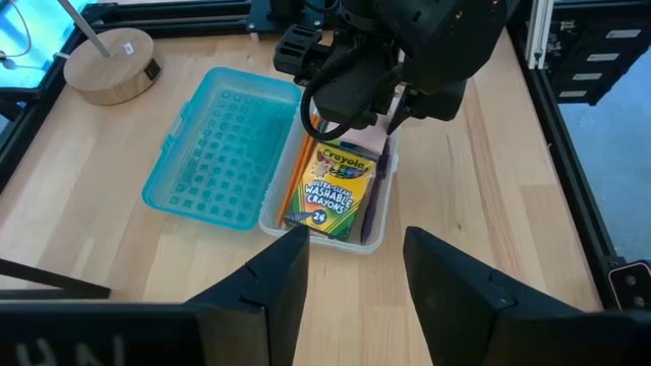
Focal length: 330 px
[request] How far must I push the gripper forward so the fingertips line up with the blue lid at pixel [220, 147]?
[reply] 32.4 centimetres
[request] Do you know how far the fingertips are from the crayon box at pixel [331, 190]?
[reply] 25.0 centimetres
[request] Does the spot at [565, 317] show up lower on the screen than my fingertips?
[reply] yes
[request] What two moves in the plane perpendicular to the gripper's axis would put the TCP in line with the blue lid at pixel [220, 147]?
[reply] left by 15.3 centimetres / down by 4.4 centimetres
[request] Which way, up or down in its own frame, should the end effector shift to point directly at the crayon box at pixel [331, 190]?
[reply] down
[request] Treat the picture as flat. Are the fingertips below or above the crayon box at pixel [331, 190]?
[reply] below
